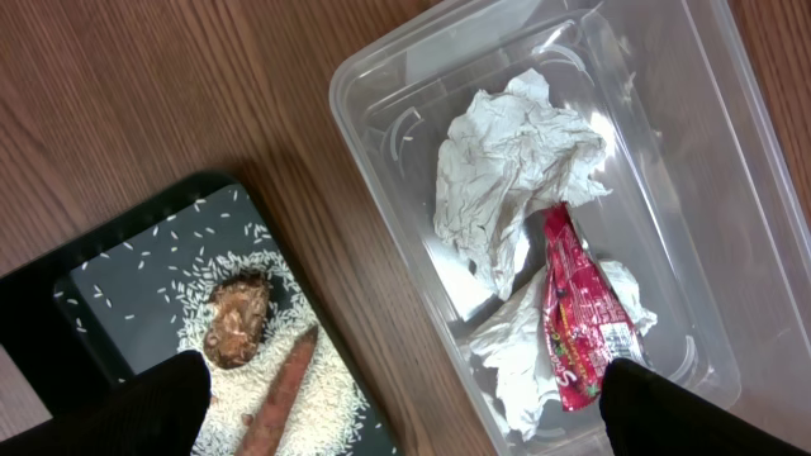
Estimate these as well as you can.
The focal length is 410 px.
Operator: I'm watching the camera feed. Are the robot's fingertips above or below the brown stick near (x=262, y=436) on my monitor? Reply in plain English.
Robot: The robot's fingertips appear above the brown stick near (x=262, y=436) in the shot.
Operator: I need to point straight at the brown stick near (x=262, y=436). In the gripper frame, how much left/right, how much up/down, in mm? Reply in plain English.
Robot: To center the brown stick near (x=262, y=436) on the tool axis, the gripper moves 101 mm to the left and 185 mm down.
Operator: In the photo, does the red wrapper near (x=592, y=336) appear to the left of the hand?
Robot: no
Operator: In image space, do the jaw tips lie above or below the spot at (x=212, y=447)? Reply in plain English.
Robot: In the picture, the jaw tips are above the spot at (x=212, y=447).
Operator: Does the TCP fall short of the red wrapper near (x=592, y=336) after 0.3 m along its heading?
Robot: no
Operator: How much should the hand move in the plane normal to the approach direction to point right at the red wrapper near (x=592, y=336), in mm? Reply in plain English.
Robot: The in-plane displacement from the gripper axis to the red wrapper near (x=592, y=336) amounts to 124 mm to the right and 112 mm down.
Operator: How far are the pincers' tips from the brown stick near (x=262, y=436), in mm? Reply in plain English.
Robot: From the end effector fingertips to the brown stick near (x=262, y=436) it is 243 mm.
